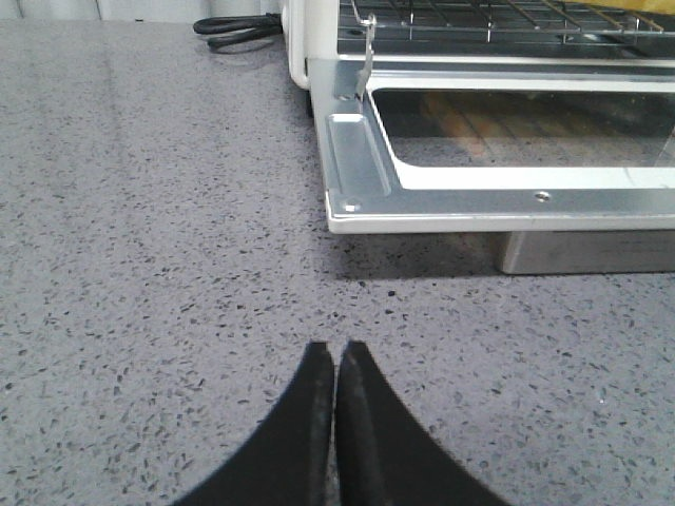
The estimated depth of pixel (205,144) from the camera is 0.310 meters.
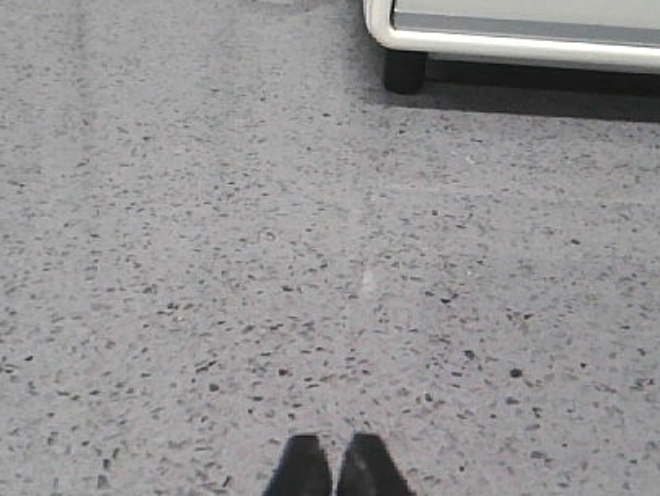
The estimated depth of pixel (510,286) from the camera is 0.231 meters.
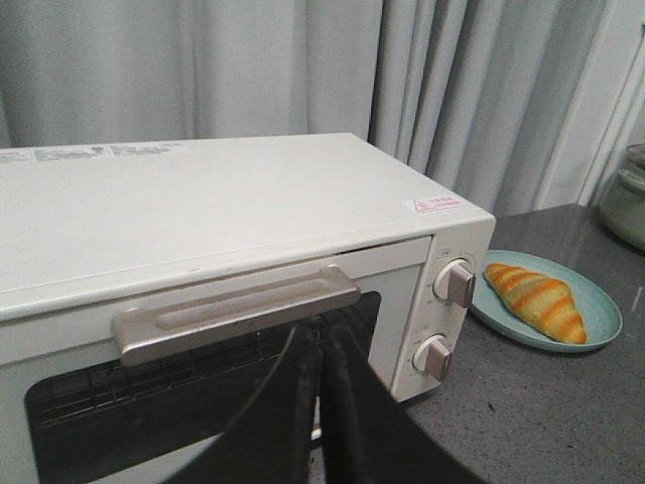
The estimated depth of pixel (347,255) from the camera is 0.314 meters.
